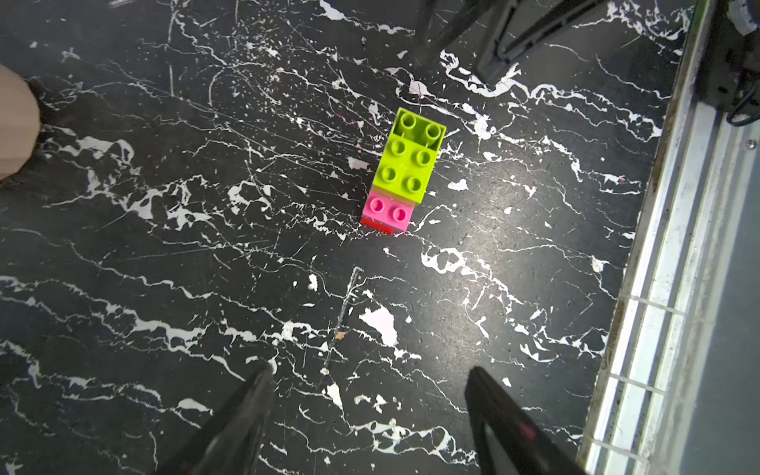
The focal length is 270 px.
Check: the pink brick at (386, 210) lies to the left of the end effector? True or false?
false
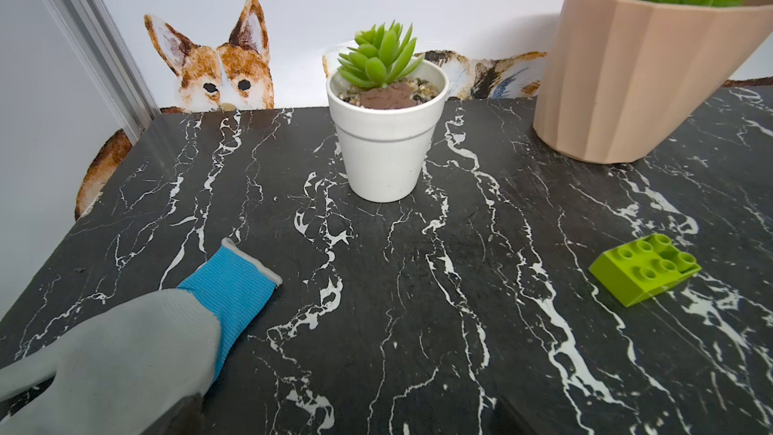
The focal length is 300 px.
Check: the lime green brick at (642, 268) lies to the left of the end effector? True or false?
false
